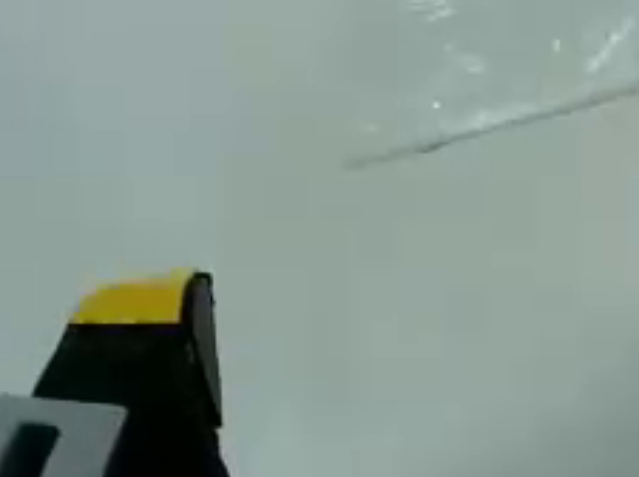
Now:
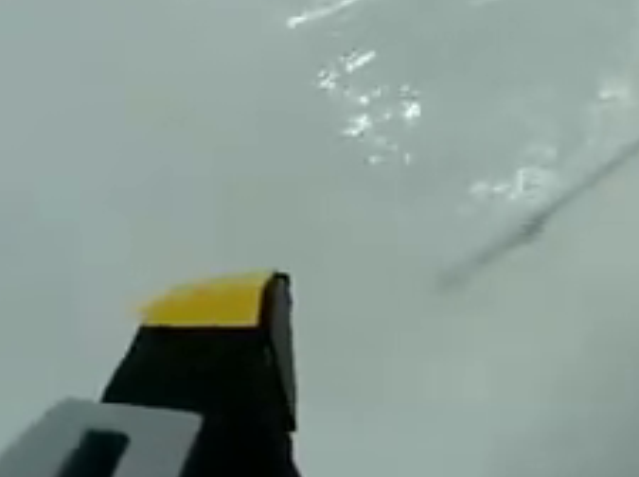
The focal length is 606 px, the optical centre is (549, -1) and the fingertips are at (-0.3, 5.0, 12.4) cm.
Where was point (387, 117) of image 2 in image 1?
[383, 51]
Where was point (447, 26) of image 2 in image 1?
out of view
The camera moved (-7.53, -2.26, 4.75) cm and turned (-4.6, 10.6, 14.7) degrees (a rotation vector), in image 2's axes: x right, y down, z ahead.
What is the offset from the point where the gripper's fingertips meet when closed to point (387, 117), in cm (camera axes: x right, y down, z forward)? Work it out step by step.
In image 1: (383, 51)
Lens distortion: small
Corrected for the turn = (383, 51) rotated by (4.6, -10.6, -14.7) degrees = (271, 62)
Shift in x = 271 - 387 = -116 px
Pixels from centre = 271 - 549 = -278 px
Depth = (focal length · move right - pixels from centre · move ahead) / shift = (606 · (-7.53) - (-278) · 4.75) / (-116) = (-4563.18 - (-1320.5)) / (-116) = -3242.68 / (-116) = 28.0 cm
Right of the camera ≈ -7.7 cm
Down from the camera ≈ 5.7 cm
Offset = (right, down, depth) - fingertips = (-7.7, 5.7, 28.0) - (-0.3, 5.0, 12.4) = (-7.4, 0.7, 15.6) cm
Between the fingers? no
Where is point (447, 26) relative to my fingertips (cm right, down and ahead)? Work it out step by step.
In image 1: out of view, so can't triangulate
Depth ≈ 32.7 cm
Right of the camera = (x - centre x) · depth / focal length = (447 - 549) · 32.7 / 606 = -5.5 cm
Down from the camera = (y - centre y) · depth / focal length = (26 - (-1)) · 32.7 / 606 = 1.5 cm
Offset = (right, down, depth) - fingertips = (-5.5, 1.5, 32.7) - (-0.3, 5.0, 12.4) = (-5.2, -3.5, 20.3) cm
Between the fingers? no
